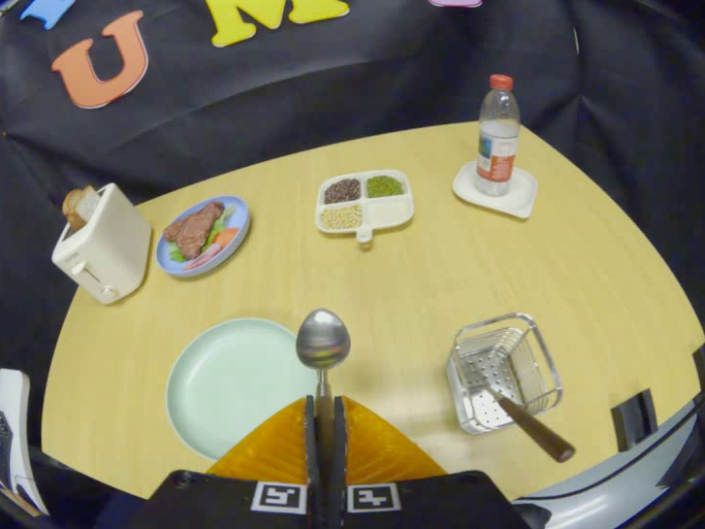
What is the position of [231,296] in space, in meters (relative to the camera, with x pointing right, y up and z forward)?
(-0.180, -0.055, 0.440)

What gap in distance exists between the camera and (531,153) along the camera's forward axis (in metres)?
0.527

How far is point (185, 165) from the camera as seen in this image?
2.554ft

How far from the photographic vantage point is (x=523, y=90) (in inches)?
26.22

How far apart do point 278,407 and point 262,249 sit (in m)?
0.290

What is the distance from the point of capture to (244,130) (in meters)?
0.741

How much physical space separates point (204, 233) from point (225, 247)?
70mm

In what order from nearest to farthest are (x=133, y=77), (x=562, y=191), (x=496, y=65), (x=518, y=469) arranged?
(x=518, y=469) → (x=562, y=191) → (x=133, y=77) → (x=496, y=65)

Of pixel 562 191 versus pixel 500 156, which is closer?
pixel 500 156

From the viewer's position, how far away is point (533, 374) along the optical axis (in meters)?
0.240

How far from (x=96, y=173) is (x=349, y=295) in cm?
93.7

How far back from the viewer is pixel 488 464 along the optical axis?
219 mm

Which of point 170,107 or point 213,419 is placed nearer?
point 213,419

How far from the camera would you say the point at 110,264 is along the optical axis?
1.374 ft

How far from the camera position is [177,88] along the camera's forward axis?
597mm

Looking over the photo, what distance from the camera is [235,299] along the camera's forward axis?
0.434 metres

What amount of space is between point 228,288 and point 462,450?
40.3 centimetres

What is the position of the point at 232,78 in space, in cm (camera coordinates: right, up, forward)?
(-29.9, 55.0, 61.6)

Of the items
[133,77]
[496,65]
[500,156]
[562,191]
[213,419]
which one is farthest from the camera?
[496,65]

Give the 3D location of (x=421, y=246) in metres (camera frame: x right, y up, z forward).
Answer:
(0.097, 0.030, 0.433)

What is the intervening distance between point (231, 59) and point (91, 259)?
63.0 centimetres

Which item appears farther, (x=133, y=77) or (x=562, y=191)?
(x=133, y=77)

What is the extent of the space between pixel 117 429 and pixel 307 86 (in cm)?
92.4
